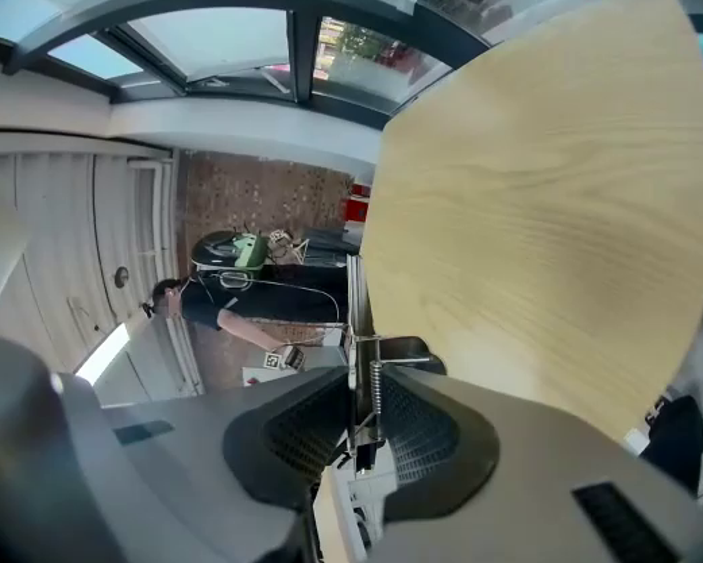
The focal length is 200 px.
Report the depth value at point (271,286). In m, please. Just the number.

1.116

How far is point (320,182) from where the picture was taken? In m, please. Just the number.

2.427

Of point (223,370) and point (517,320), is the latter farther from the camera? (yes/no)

No.

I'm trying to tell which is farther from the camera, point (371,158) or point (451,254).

point (371,158)

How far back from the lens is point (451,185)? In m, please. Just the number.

0.238

